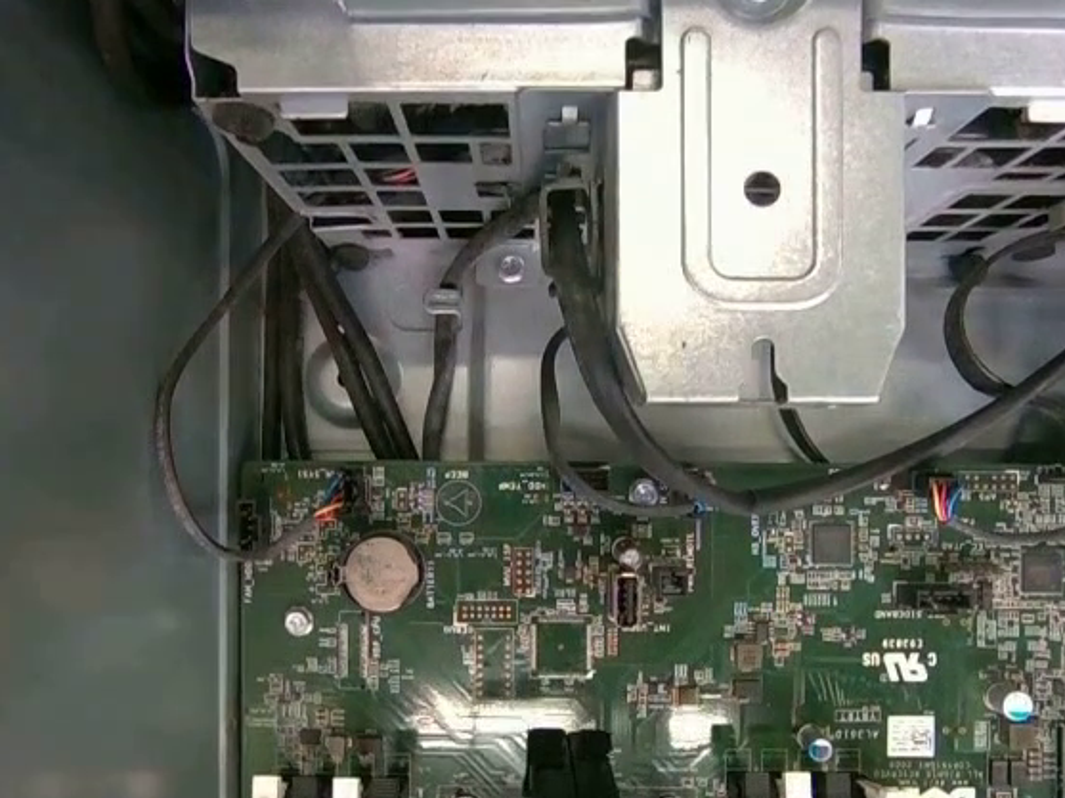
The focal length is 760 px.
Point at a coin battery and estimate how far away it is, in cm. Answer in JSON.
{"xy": [379, 567], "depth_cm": 20.2}
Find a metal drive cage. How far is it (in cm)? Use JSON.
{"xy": [760, 192], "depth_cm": 12.7}
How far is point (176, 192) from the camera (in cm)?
17.6
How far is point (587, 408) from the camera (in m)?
0.220
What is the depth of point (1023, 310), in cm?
22.1
